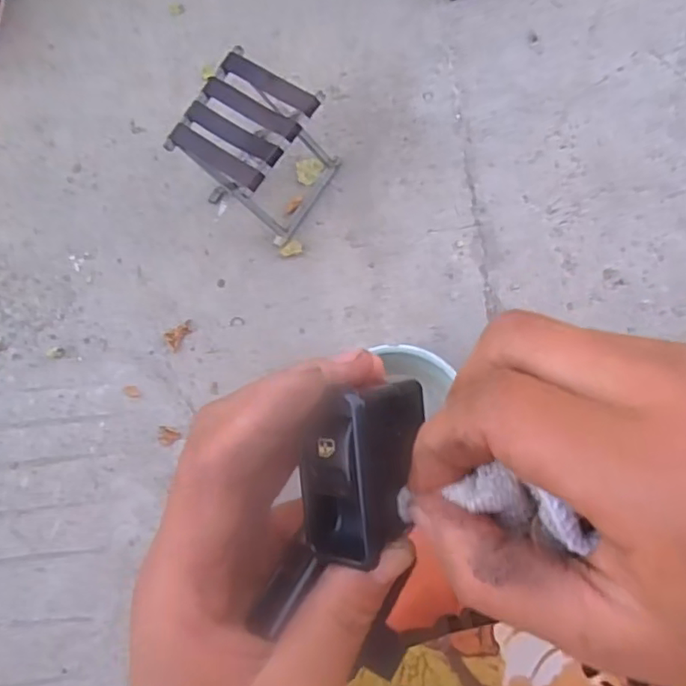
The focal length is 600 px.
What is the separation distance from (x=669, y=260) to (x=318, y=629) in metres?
1.613

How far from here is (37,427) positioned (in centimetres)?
153.0

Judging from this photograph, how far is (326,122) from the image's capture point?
165.0cm

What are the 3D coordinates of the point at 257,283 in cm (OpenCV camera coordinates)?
(-23.2, -16.1, 162.0)

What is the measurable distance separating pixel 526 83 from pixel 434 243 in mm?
492

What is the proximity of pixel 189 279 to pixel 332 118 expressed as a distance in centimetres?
59.2

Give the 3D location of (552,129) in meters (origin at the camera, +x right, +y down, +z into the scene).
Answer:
(0.551, -0.561, 1.574)

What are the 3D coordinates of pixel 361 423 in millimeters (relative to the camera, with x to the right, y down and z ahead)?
(5, 23, 169)

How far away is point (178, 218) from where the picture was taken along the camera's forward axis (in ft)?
5.336

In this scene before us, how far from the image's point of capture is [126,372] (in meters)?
1.608

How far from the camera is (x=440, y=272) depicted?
158.5 centimetres

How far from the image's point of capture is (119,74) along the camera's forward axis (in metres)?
1.673

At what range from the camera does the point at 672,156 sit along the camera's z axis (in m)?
1.538

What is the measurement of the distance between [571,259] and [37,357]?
1462 millimetres

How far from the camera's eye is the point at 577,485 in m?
0.130

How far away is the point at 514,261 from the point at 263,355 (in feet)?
2.335

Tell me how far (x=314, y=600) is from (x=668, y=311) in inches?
63.36

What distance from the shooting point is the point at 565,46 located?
1.585m
